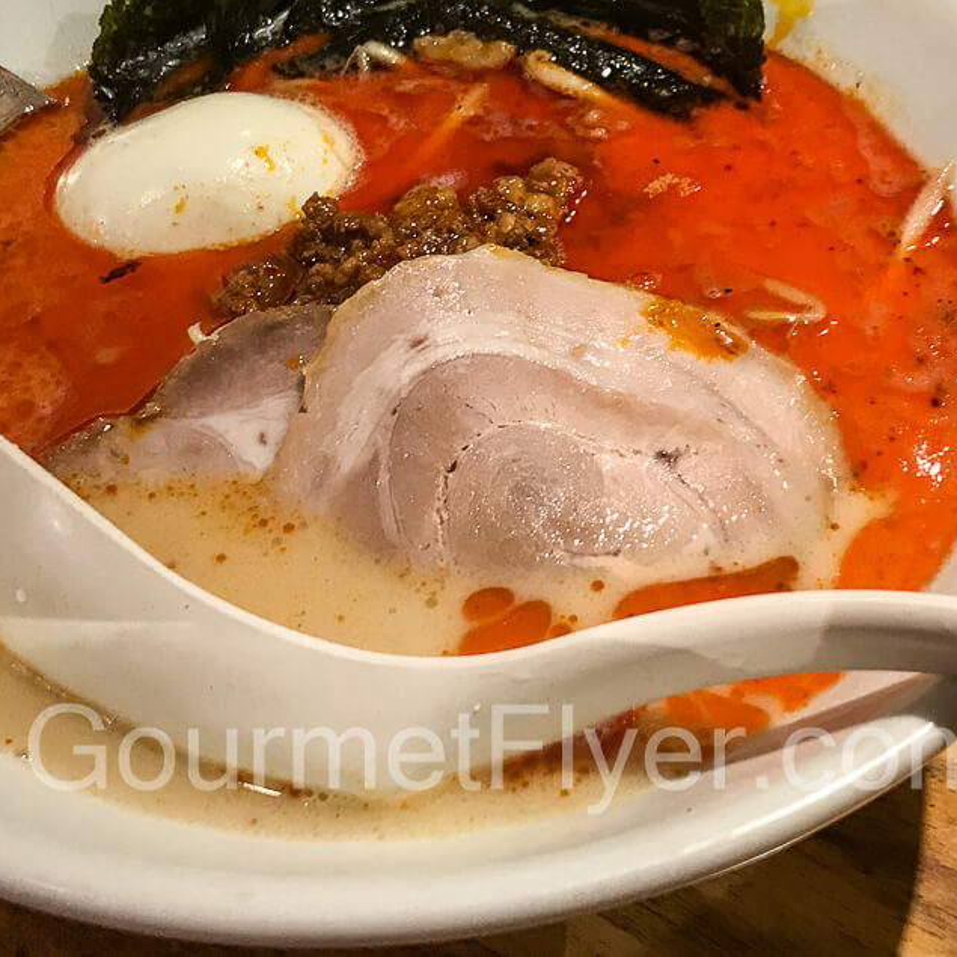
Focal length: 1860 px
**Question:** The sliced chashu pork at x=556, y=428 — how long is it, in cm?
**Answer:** 7.7

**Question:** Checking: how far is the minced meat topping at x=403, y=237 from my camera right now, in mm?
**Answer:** 296

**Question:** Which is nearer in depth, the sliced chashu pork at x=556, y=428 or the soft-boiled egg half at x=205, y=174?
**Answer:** sliced chashu pork

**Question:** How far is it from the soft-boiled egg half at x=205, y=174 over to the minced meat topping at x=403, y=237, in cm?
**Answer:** 3.8

